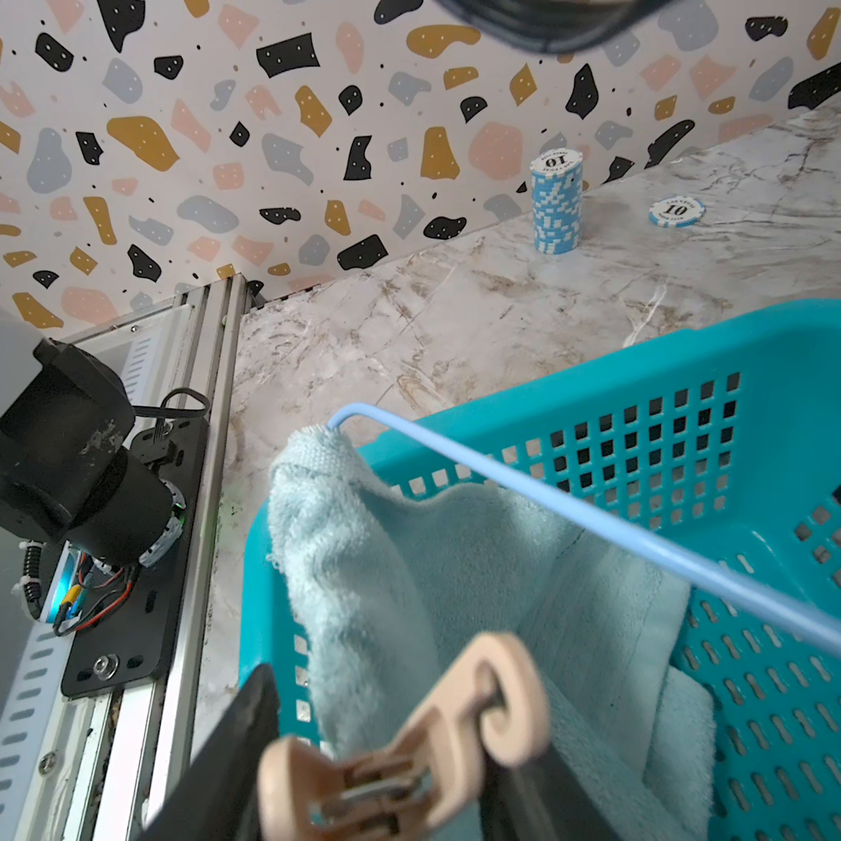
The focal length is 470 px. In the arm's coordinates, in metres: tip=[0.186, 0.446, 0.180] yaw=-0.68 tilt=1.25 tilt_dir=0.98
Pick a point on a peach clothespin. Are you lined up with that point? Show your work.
Peach clothespin: at (441, 728)
Where the gripper would land, going straight down: (473, 806)
Error right in the image ≈ 0.016 m (as if seen from straight overhead; perspective puts the point's pixel left of the landing spot)
Error up in the image ≈ -0.013 m (as if seen from straight overhead; perspective puts the point's pixel above the landing spot)
Image right, in the arm's axes = (cos(yaw), sin(yaw)) = (cos(-0.68), sin(-0.68)) = (0.778, -0.629)
Image up, in the arm's axes = (-sin(yaw), cos(yaw)) = (0.629, 0.778)
Move = error right × image right + error up × image up = 0.016 × (0.778, -0.629) + (-0.013) × (0.629, 0.778) = (0.004, -0.020) m
Target = tip + move = (0.186, 0.446) + (0.004, -0.020) = (0.190, 0.426) m
Distance to move = √(0.004² + (-0.020)²) = 0.02040 m
Lined up (within 0.02 m)? 0.02040 ≥ 0.02, so no
